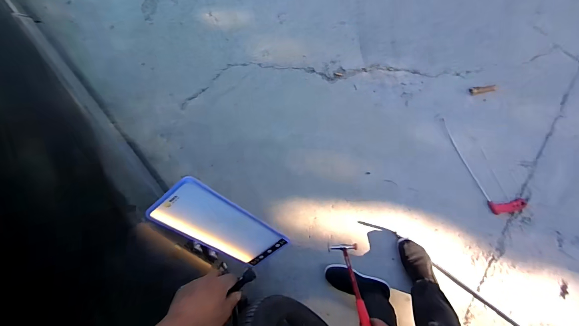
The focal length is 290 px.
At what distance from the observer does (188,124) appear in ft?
4.30

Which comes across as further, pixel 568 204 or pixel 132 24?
pixel 132 24

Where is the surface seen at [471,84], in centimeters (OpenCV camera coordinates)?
(69.9, -30.1, 111.1)

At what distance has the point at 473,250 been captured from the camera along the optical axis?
1.08 m

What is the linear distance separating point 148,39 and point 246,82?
50.4 centimetres

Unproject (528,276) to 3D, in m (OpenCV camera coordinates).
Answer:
(0.863, 0.409, 1.045)

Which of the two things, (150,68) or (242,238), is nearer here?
(242,238)

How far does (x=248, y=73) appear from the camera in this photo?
1.30m

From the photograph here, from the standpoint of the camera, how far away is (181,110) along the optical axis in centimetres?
131.3

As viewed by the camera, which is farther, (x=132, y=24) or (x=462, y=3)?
(x=132, y=24)

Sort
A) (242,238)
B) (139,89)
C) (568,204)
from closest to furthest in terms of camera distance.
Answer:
(242,238)
(568,204)
(139,89)

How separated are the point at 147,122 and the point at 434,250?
4.259 feet

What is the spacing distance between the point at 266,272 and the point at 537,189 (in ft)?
3.50

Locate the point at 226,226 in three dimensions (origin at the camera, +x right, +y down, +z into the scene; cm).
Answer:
(-18.2, 18.4, 84.0)

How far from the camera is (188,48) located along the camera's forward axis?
1.32 metres

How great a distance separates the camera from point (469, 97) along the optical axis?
1.11 m

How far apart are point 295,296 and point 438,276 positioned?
1.825ft

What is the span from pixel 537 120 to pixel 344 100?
70.8 cm

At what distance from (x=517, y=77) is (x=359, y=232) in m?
0.83

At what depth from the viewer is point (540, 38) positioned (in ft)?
3.56

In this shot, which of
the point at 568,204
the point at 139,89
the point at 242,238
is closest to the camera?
the point at 242,238

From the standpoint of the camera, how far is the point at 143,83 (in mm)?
1286

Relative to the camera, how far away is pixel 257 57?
128.2 centimetres
